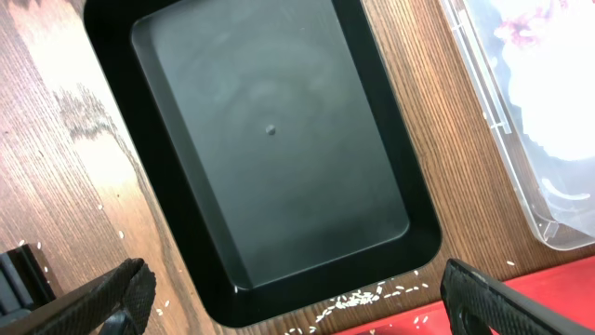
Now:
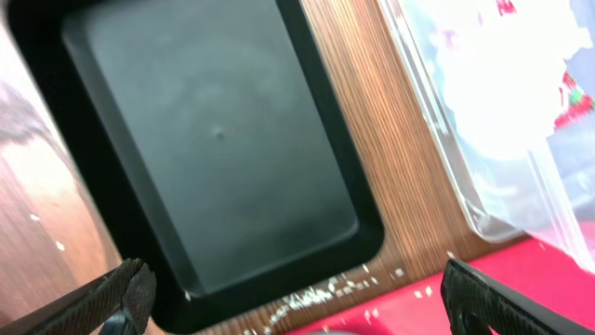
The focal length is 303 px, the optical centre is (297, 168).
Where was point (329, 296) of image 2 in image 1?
[377, 299]
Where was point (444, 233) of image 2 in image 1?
[504, 240]
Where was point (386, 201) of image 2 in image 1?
[440, 203]
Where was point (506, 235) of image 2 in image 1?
[577, 245]
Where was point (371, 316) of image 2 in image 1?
[420, 323]
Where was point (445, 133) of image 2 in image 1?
[508, 132]
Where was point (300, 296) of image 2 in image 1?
[347, 298]
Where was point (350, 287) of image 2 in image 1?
[400, 291]
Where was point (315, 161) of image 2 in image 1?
[366, 160]
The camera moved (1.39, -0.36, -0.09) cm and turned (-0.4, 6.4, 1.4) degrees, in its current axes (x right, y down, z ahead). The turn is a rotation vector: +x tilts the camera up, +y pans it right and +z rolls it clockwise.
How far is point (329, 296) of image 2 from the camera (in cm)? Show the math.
In image 1: (377, 299)
Lens distortion: small
With the camera's turn undone = (377, 299) rotated by (0.4, -6.4, -1.4) degrees = (345, 292)
Disparity in x = 345 − 329 = 16 px
Pixels from centre = 345 − 297 = 48 px
Depth = (focal length × move right − pixels from centre × move ahead) / disparity = (303 × 1.39 − 48 × (-0.09)) / 16 = (421.17 − (-4.32)) / 16 = 425.49 / 16 = 26.6 cm
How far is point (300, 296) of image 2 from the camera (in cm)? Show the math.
In image 1: (347, 298)
Lens distortion: small
With the camera's turn undone = (347, 298) rotated by (0.4, -6.4, -1.4) degrees = (316, 293)
Disparity in x = 316 − 300 = 16 px
Pixels from centre = 316 − 297 = 19 px
Depth = (focal length × move right − pixels from centre × move ahead) / disparity = (303 × 1.39 − 19 × (-0.09)) / 16 = (421.17 − (-1.71)) / 16 = 422.88 / 16 = 26.4 cm
